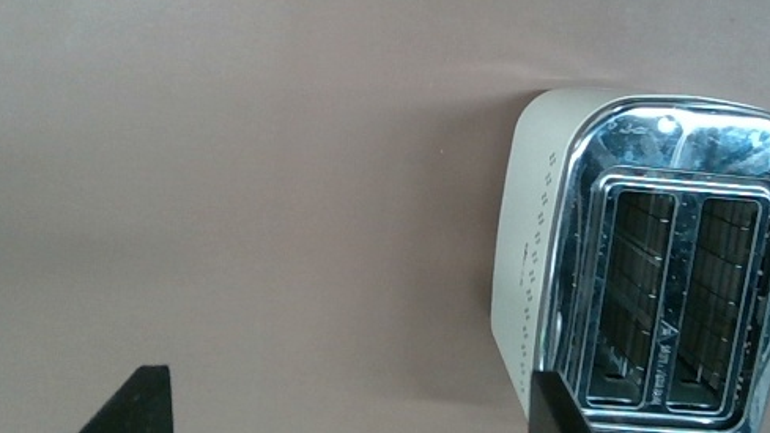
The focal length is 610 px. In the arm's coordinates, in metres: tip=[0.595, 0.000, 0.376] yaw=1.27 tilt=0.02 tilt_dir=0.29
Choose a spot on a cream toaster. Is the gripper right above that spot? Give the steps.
Cream toaster: pixel (534, 252)
Where the gripper would land: (376, 174)
Gap right in the image: about 0.107 m
Gap up in the image: about -0.033 m
Image right, in the arm's axes = (cos(yaw), sin(yaw)) = (cos(1.27), sin(1.27)) = (0.296, 0.955)
Image up, in the arm's axes = (-sin(yaw), cos(yaw)) = (-0.955, 0.296)
Move = gap right * image right + gap up * image up = 0.107 * (0.296, 0.955) + (-0.033) * (-0.955, 0.296) = (0.063, 0.092) m
Target = tip + move = (0.595, 0.000) + (0.063, 0.092) = (0.658, 0.092) m
Length of the move = sqrt(0.063^2 + 0.092^2) = 0.112 m
Lined up (within 0.02 m)? 0.112 >= 0.02, so no
